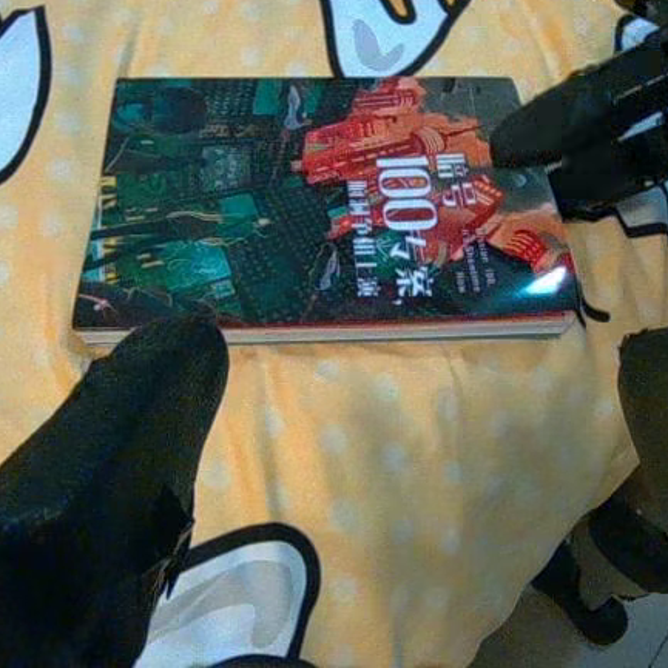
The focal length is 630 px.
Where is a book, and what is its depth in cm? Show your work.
Pixel: (290, 209)
Endpoints: (96, 211), (556, 207)
Size in the image = √((556 − 96)² + (211 − 207)²) = 460 px
Physical size ≈ 20.2 cm
Distance from the camera = focal length × physical size ÷ size in the image = 630 × 20.2 ÷ 460 = 27.7 cm
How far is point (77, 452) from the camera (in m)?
0.065
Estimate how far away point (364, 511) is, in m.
0.237
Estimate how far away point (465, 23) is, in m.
0.340
